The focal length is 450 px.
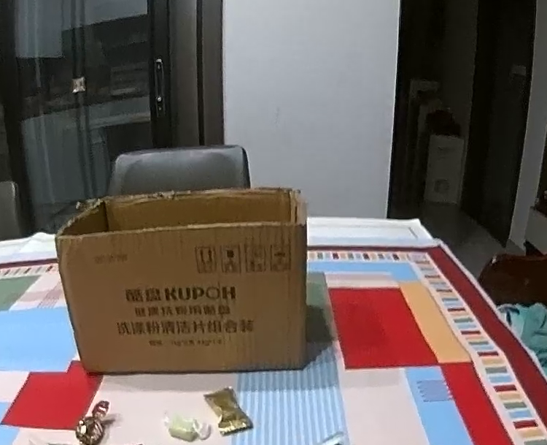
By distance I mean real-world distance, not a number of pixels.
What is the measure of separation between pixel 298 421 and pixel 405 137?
3.60 metres

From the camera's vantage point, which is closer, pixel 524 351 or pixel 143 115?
pixel 524 351

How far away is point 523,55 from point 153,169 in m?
2.58

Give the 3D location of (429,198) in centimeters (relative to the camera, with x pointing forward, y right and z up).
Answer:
(366.1, 129.4, 24.4)

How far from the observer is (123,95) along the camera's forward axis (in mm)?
1646

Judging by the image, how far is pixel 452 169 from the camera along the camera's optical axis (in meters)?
3.56

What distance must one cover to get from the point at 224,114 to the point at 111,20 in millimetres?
612

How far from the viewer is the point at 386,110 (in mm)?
1537

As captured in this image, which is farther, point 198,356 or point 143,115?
point 143,115

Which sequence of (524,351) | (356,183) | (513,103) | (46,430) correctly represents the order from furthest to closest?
(513,103)
(356,183)
(524,351)
(46,430)

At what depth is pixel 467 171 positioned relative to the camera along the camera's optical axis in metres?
3.45

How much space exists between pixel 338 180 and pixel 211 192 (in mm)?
1151

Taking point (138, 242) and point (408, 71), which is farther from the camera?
point (408, 71)

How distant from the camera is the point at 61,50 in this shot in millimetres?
1581

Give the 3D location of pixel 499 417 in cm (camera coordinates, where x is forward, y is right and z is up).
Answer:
(34.6, 20.9, -16.9)

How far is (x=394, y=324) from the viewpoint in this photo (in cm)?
50.6

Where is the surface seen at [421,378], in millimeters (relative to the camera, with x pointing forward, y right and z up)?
(405, 146, -149)

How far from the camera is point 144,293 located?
394mm

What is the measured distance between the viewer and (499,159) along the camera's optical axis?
2.96m

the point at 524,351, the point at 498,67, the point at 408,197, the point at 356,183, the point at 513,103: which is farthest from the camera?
the point at 408,197

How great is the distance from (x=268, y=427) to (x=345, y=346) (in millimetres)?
144

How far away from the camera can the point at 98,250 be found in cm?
38.3

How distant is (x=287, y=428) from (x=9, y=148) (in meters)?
1.84
